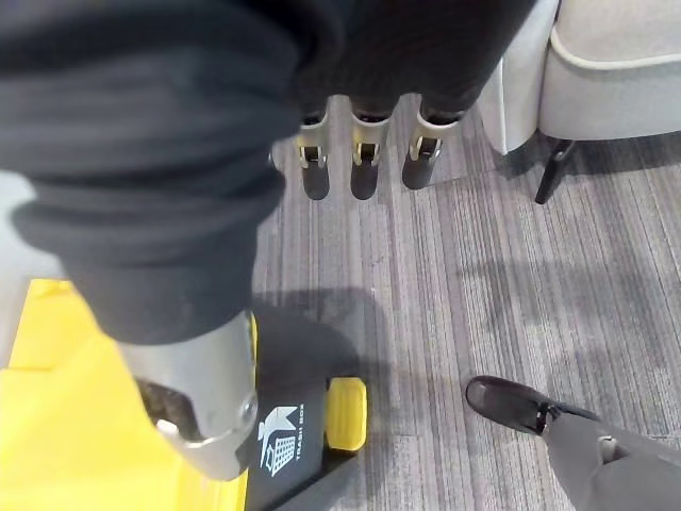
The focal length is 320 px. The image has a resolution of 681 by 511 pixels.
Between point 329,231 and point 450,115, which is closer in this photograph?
point 450,115

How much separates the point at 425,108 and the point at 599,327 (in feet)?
1.96

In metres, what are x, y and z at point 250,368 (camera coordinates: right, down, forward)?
(-0.019, 0.023, 0.074)

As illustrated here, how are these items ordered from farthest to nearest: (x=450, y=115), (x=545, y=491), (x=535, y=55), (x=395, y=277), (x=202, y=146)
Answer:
(x=395, y=277) → (x=545, y=491) → (x=535, y=55) → (x=450, y=115) → (x=202, y=146)

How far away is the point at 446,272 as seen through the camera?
0.64 metres

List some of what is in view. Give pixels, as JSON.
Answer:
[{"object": "can", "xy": [64, 416]}]

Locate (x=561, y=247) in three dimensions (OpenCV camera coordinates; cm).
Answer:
(41.1, -3.6, 57.4)

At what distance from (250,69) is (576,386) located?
25.65 inches

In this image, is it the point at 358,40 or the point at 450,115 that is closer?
the point at 358,40

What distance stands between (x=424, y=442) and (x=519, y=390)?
0.19 meters

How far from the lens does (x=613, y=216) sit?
0.56 meters

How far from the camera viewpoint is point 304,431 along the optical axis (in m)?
0.38

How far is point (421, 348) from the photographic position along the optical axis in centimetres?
61.7

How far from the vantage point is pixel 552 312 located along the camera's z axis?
1.805ft

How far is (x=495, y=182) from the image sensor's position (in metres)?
0.66

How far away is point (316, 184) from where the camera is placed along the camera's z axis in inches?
6.53

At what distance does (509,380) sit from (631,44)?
477mm

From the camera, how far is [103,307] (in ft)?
0.17
